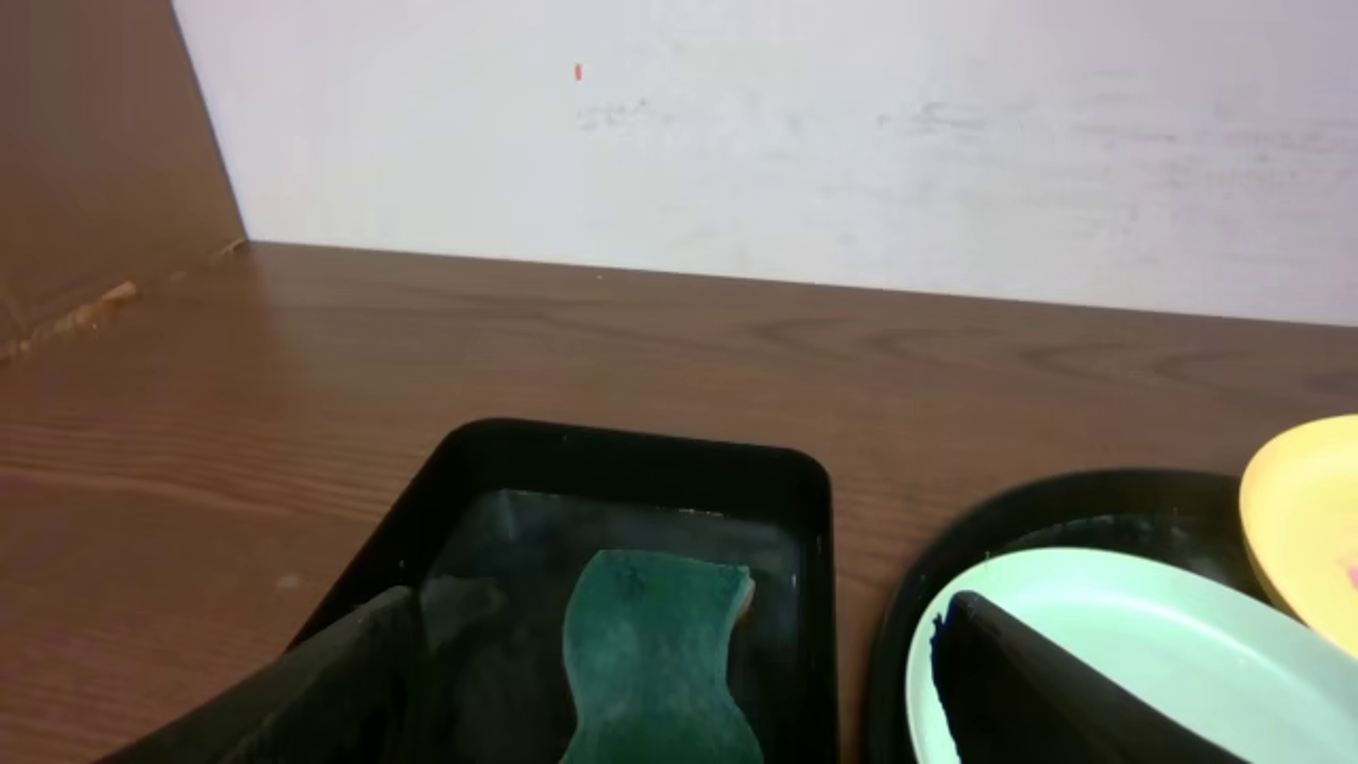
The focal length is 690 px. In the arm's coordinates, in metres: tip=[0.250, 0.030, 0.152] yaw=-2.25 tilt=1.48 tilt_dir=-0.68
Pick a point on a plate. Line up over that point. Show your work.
Plate: pixel (1223, 665)
Going straight down, the gripper lands: below the image
Error right in the image ~ 0.221 m
Error up in the image ~ 0.114 m
Image right, in the arm's axes = (cos(yaw), sin(yaw)) = (cos(-2.25), sin(-2.25)) = (-0.628, -0.778)
Image up, in the arm's axes = (-sin(yaw), cos(yaw)) = (0.778, -0.628)
Move = error right * image right + error up * image up = 0.221 * (-0.628, -0.778) + 0.114 * (0.778, -0.628) = (-0.050, -0.244) m
Target = tip + move = (0.250, 0.030) + (-0.050, -0.244) = (0.200, -0.214) m
Distance to move = sqrt((-0.050)**2 + (-0.244)**2) = 0.249 m
Lined up before the move (within 0.02 m)? 0.249 >= 0.02, so no
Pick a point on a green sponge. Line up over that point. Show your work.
Green sponge: pixel (658, 603)
Going straight down, the gripper lands: below the image
Error right in the image ~ -0.007 m
Error up in the image ~ 0.120 m
Image right, in the arm's axes = (cos(yaw), sin(yaw)) = (cos(-2.25), sin(-2.25)) = (-0.628, -0.778)
Image up, in the arm's axes = (-sin(yaw), cos(yaw)) = (0.778, -0.628)
Move = error right * image right + error up * image up = -0.007 * (-0.628, -0.778) + 0.120 * (0.778, -0.628) = (0.098, -0.070) m
Target = tip + move = (0.250, 0.030) + (0.098, -0.070) = (0.348, -0.040) m
Distance to move = sqrt(0.098**2 + (-0.070)**2) = 0.120 m
Lined up before the move (within 0.02 m)? 0.120 >= 0.02, so no
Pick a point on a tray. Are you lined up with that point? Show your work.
Tray: pixel (531, 495)
Going straight down, the gripper lands: below the image
Error right in the image ~ -0.078 m
Error up in the image ~ 0.216 m
Image right, in the arm's axes = (cos(yaw), sin(yaw)) = (cos(-2.25), sin(-2.25)) = (-0.628, -0.778)
Image up, in the arm's axes = (-sin(yaw), cos(yaw)) = (0.778, -0.628)
Move = error right * image right + error up * image up = -0.078 * (-0.628, -0.778) + 0.216 * (0.778, -0.628) = (0.217, -0.075) m
Target = tip + move = (0.250, 0.030) + (0.217, -0.075) = (0.467, -0.045) m
Distance to move = sqrt(0.217**2 + (-0.075)**2) = 0.230 m
Lined up (within 0.02 m)? 0.230 >= 0.02, so no
